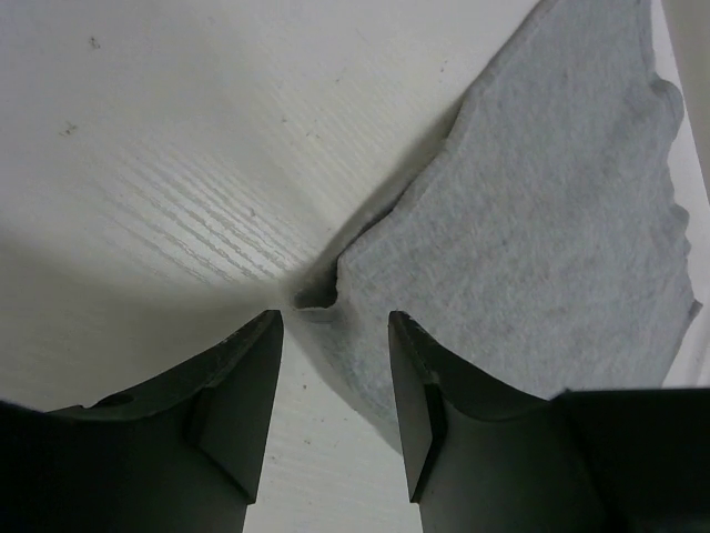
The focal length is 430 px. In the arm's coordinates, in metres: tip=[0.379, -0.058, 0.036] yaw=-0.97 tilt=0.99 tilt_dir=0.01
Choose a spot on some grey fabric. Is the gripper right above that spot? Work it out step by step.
Grey fabric: at (534, 249)
Going straight down, the gripper lands at: (295, 310)
Error right in the image ≈ 0.174 m
Error up in the image ≈ 0.017 m
Image right, in the arm's axes = (cos(yaw), sin(yaw)) = (cos(-0.97), sin(-0.97)) = (0.565, -0.825)
Image up, in the arm's axes = (-sin(yaw), cos(yaw)) = (0.825, 0.565)
Move = error right * image right + error up * image up = 0.174 * (0.565, -0.825) + 0.017 * (0.825, 0.565) = (0.112, -0.134) m
Goal = tip + move = (0.379, -0.058) + (0.112, -0.134) = (0.491, -0.192) m
Length of the move = sqrt(0.112^2 + (-0.134)^2) = 0.175 m
Lined up (within 0.02 m)? 0.175 >= 0.02, so no
